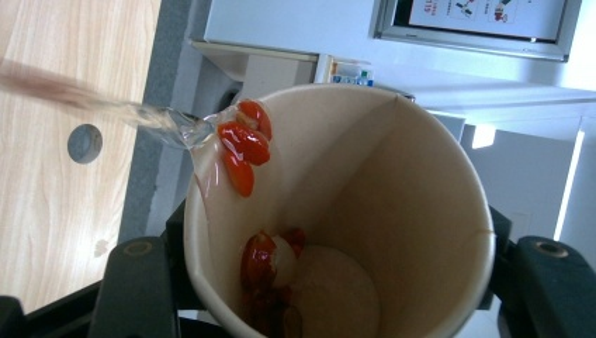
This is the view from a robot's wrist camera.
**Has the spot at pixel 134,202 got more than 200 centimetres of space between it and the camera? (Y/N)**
N.

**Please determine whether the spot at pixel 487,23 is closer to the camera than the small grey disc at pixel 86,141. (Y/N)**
N.

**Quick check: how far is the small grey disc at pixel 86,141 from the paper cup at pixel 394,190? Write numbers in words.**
Thirty-nine centimetres.

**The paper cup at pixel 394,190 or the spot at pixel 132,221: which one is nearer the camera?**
The paper cup at pixel 394,190.

